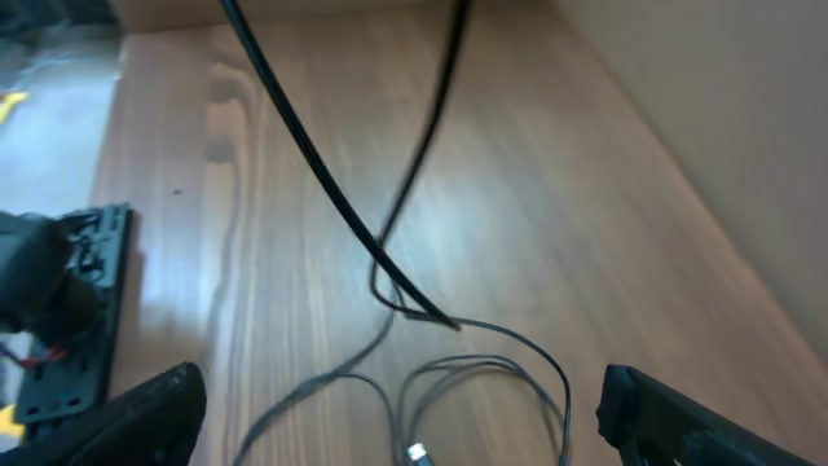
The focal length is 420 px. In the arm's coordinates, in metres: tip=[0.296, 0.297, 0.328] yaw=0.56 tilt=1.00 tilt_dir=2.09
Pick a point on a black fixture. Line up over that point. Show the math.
Black fixture: pixel (78, 298)
Going straight down, the gripper lands: below the image
Gap right in the image ≈ -0.299 m
Gap up in the image ≈ 0.135 m
Image right, in the arm's axes = (cos(yaw), sin(yaw)) = (cos(0.56), sin(0.56)) = (0.847, 0.531)
Image up, in the arm's axes = (-sin(yaw), cos(yaw)) = (-0.531, 0.847)
Move = gap right × image right + gap up × image up = -0.299 × (0.847, 0.531) + 0.135 × (-0.531, 0.847) = (-0.325, -0.044) m
New position = tip + move = (0.296, 0.297) + (-0.325, -0.044) = (-0.029, 0.253) m
Distance to move = √((-0.325)² + (-0.044)²) = 0.328 m
Lined up already (within 0.02 m)? 0.328 ≥ 0.02, so no
